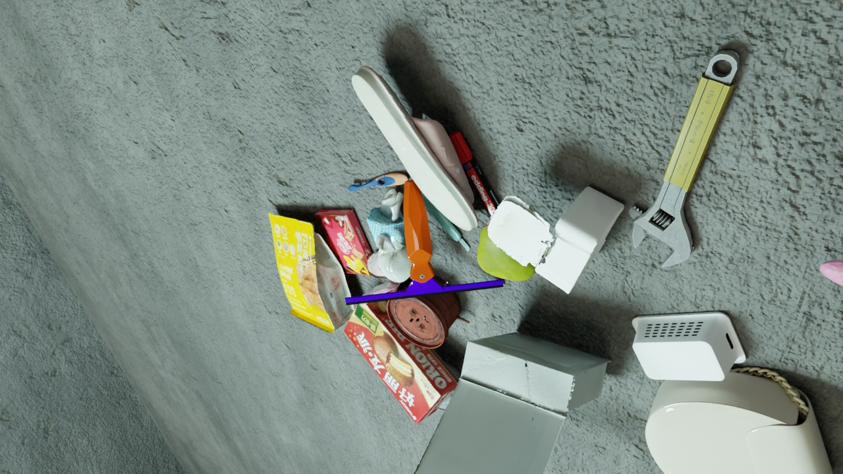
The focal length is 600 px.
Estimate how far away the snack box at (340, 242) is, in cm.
111.7
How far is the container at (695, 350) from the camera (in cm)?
79.0
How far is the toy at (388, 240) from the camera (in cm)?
100.0
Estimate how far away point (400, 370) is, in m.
1.108
